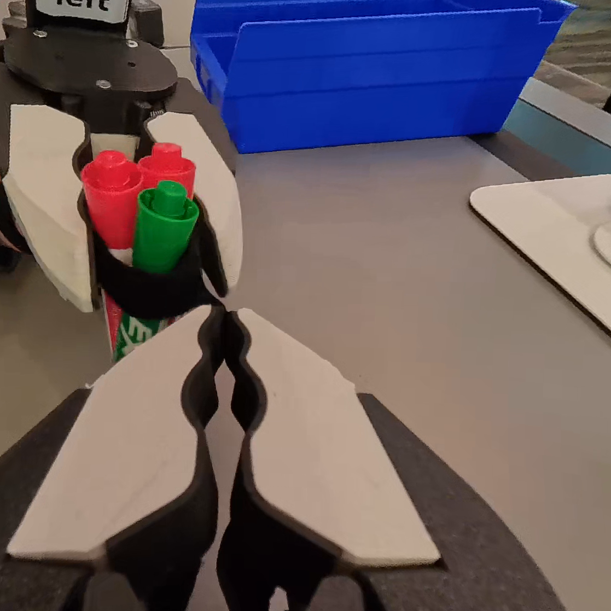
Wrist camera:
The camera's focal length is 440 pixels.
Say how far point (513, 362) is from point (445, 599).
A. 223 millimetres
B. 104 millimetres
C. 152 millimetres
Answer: A. 223 millimetres
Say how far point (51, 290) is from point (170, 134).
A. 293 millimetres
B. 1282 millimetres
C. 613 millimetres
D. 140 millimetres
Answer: D. 140 millimetres
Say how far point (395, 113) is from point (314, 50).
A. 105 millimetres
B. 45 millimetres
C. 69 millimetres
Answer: A. 105 millimetres
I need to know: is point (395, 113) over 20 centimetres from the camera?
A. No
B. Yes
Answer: B. Yes
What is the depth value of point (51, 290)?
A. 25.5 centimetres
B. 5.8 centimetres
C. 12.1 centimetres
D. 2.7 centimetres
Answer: A. 25.5 centimetres
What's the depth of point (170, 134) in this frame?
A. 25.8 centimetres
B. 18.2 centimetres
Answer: B. 18.2 centimetres
